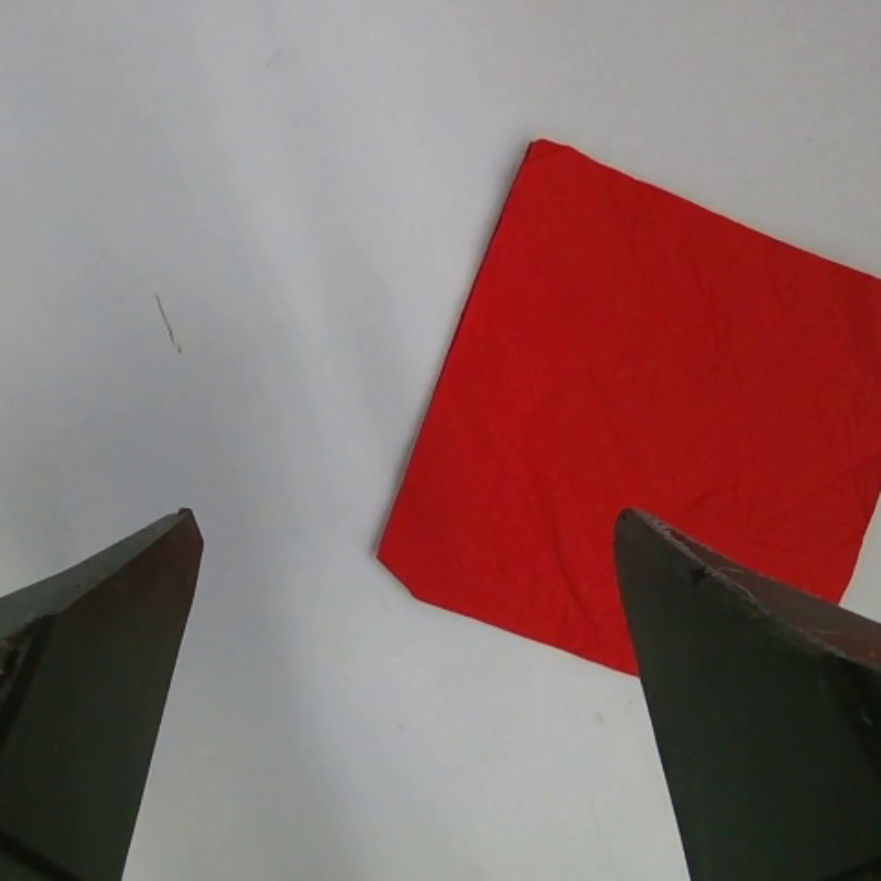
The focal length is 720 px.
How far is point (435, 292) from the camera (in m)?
0.296
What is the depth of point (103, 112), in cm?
28.2
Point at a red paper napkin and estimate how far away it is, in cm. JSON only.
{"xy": [663, 461], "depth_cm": 30.5}
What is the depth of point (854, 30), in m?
0.317
